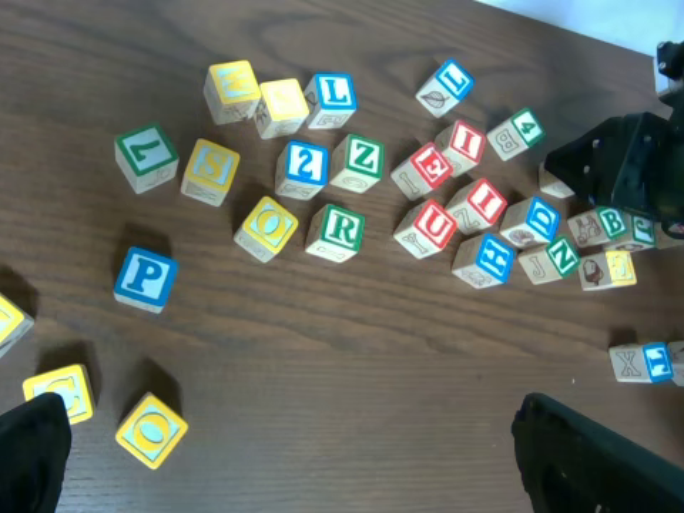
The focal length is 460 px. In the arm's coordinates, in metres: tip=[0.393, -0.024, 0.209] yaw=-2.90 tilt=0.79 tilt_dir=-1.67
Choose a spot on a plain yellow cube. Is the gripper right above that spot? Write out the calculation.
Plain yellow cube: at (71, 384)
Where the gripper would land: (174, 396)
Gap right in the picture ≈ -0.057 m
Gap up in the picture ≈ 0.006 m
Picture right, in the arm's axes = (cos(yaw), sin(yaw)) = (cos(-2.90), sin(-2.90)) = (-0.971, -0.239)
Picture up, in the arm's axes = (-sin(yaw), cos(yaw)) = (0.239, -0.971)
Move = gap right × picture right + gap up × picture up = -0.057 × (-0.971, -0.239) + 0.006 × (0.239, -0.971) = (0.057, 0.008) m
Target = tip + move = (0.393, -0.024) + (0.057, 0.008) = (0.450, -0.016) m
Distance to move = √(0.057² + 0.008²) = 0.058 m
Lined up (within 0.02 m)? 0.058 ≥ 0.02, so no
